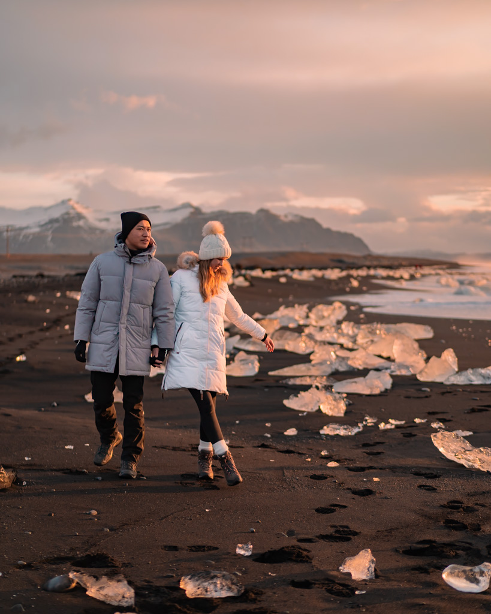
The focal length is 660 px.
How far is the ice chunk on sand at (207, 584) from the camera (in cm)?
298.6
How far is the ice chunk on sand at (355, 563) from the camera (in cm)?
322.5
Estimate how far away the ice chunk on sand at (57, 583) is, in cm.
295.1
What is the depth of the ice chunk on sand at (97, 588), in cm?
293.2
